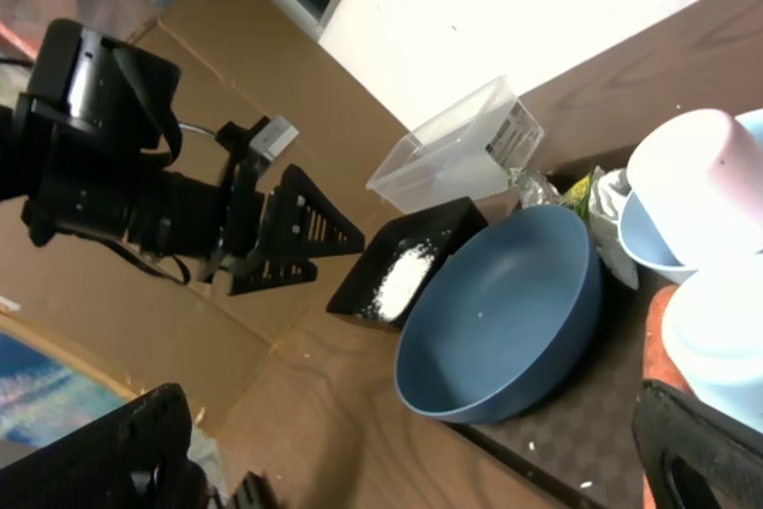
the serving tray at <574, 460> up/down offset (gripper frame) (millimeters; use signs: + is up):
-154
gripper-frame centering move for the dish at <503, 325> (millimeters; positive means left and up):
-89, -156
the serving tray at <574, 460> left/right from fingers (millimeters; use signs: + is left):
-102
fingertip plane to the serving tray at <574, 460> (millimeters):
124
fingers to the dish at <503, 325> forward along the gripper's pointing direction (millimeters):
271
